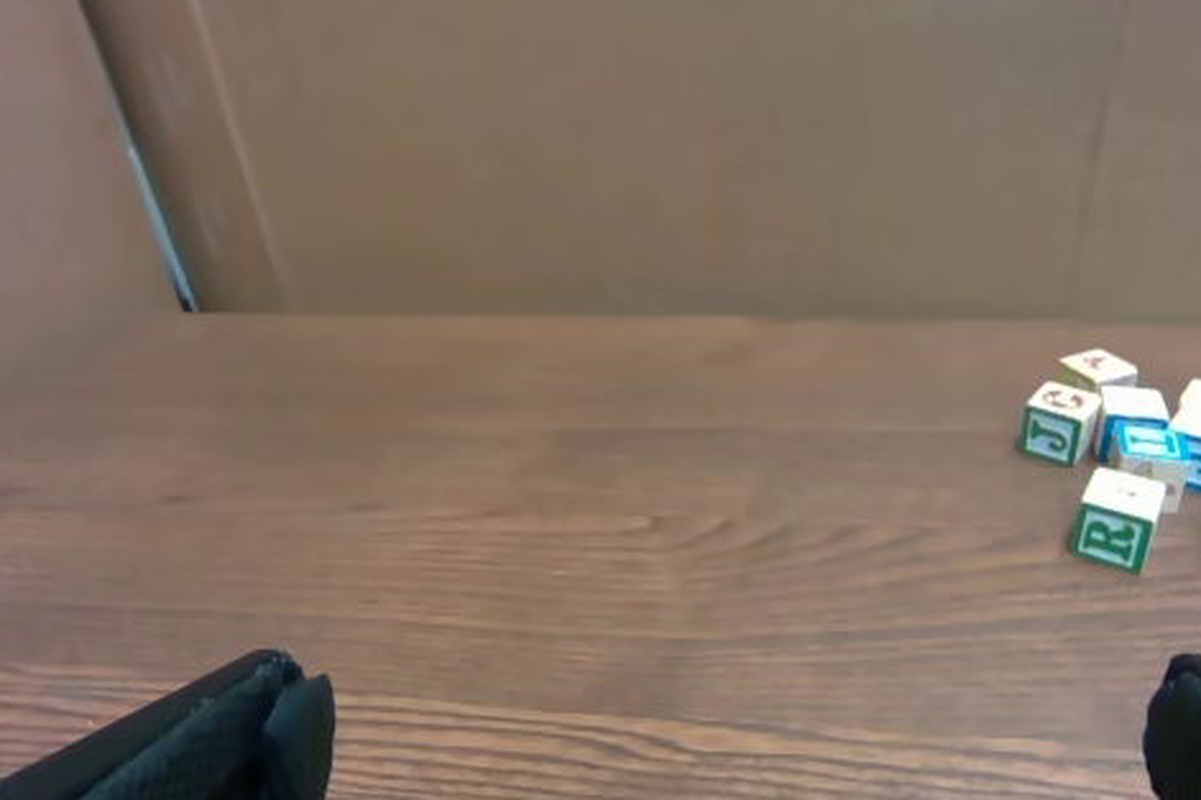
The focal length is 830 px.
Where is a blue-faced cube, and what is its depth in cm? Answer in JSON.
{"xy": [1151, 451], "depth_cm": 38.3}
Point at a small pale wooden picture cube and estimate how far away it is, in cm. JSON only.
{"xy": [1059, 415], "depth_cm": 42.4}
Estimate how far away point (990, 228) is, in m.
0.57
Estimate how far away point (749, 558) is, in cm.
38.1
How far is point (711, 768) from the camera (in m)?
0.28
